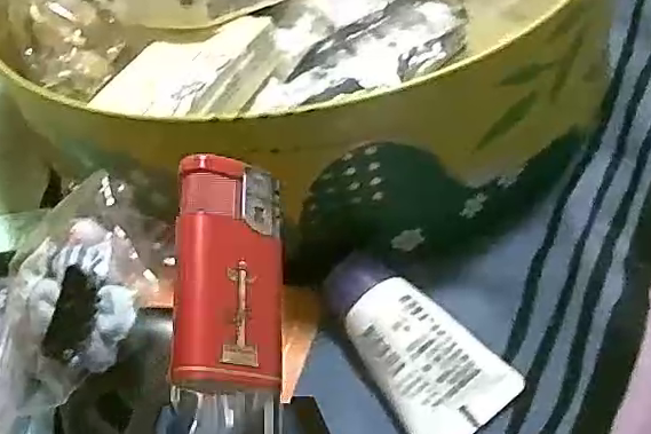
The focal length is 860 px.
Question: If a box is put right beside the red lighter at pixel 229,296 on its left-hand side in the picture, is it horizontally closer to the small white tube at pixel 423,353 than the red lighter at pixel 229,296 is?
Answer: no

Question: Were this image turned on its side counterclockwise, would the small white tube at pixel 423,353 be shown below or above the red lighter at pixel 229,296?
Answer: above

